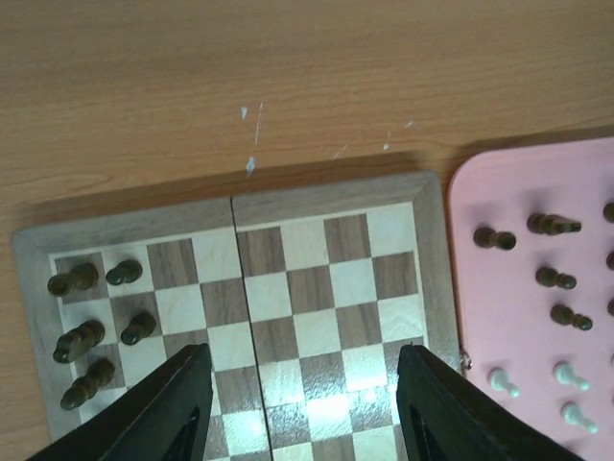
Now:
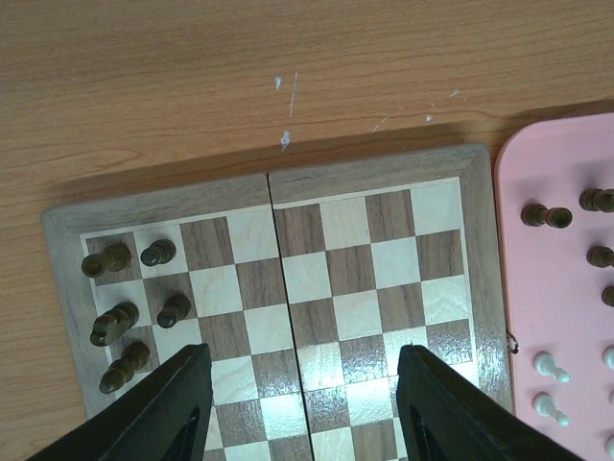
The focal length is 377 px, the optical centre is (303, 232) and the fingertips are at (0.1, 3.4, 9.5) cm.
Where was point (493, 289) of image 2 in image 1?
[446, 308]
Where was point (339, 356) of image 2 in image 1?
[299, 373]
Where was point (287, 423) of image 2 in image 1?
[249, 439]
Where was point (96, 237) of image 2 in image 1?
[64, 257]
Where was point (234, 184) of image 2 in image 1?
[200, 207]
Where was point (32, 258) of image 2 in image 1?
[1, 277]
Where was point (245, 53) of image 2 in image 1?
[213, 85]
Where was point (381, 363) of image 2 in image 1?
[340, 379]
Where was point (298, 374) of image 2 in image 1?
[260, 390]
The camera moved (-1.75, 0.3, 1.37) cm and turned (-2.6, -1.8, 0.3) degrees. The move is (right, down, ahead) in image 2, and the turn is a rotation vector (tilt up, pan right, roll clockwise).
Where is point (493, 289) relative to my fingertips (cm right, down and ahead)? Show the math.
Same point in image 1: (446, 308)
Lens distortion: small
Corrected for the turn = (446, 308) rotated by (2.6, 1.8, -0.3) degrees = (459, 290)
Shift in x = 459 - 493 = -34 px
Pixels from centre = 459 - 303 = 156 px
Depth = (focal length · move right - pixels from centre · move ahead) / shift = (377 · (-1.75) - 156 · 1.37) / (-34) = (-659.75 - 213.72) / (-34) = -873.47 / (-34) = 25.7 cm
Right of the camera = (x - centre x) · depth / focal length = (493 - 303) · 25.7 / 377 = 13.0 cm
Down from the camera = (y - centre y) · depth / focal length = (289 - 232) · 25.7 / 377 = 3.9 cm
From the fingertips = (right, down, depth) - fingertips = (13.0, 3.9, 25.7) - (0.1, 3.4, 9.5) = (12.9, 0.5, 16.2) cm
Would closing now pinch that exact spot? no
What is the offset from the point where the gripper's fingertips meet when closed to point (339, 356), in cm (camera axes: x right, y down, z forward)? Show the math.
Same point in image 1: (299, 373)
Lens distortion: small
Corrected for the turn = (299, 373) rotated by (2.6, 1.8, -0.3) degrees = (311, 354)
Shift in x = 311 - 339 = -28 px
Pixels from centre = 311 - 303 = 8 px
Depth = (focal length · move right - pixels from centre · move ahead) / shift = (377 · (-1.75) - 8 · 1.37) / (-28) = (-659.75 - 10.96) / (-28) = -670.71 / (-28) = 24.0 cm
Right of the camera = (x - centre x) · depth / focal length = (339 - 303) · 24.0 / 377 = 2.3 cm
Down from the camera = (y - centre y) · depth / focal length = (356 - 232) · 24.0 / 377 = 7.9 cm
From the fingertips = (right, down, depth) - fingertips = (2.3, 7.9, 24.0) - (0.1, 3.4, 9.5) = (2.2, 4.5, 14.5) cm
Would closing now pinch that exact spot? no
